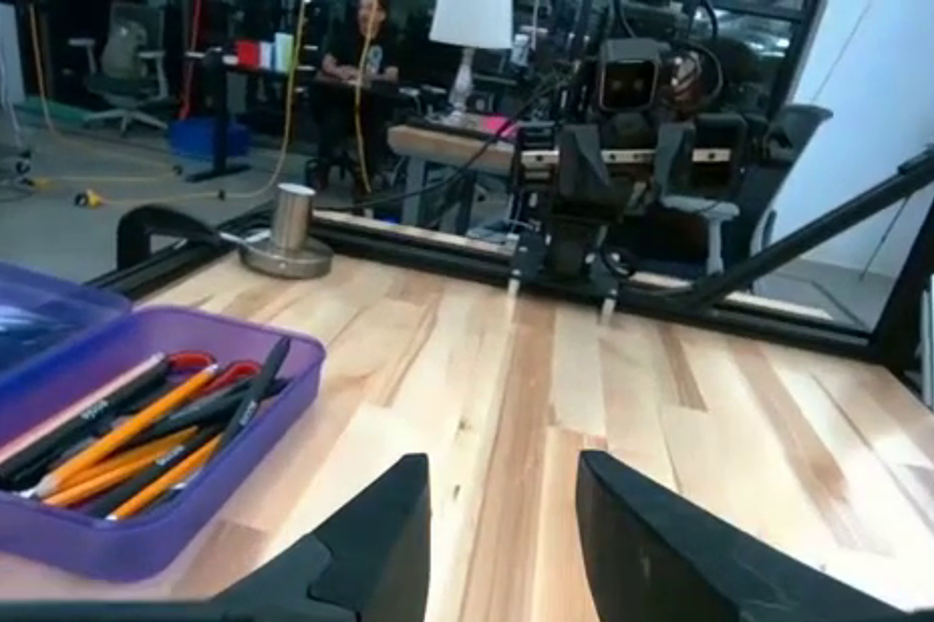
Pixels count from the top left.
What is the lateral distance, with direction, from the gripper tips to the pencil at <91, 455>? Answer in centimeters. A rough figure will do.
19 centimeters to the left

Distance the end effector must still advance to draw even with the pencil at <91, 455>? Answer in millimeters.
198 millimeters

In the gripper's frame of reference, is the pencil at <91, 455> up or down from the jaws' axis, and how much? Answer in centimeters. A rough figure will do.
10 centimeters down

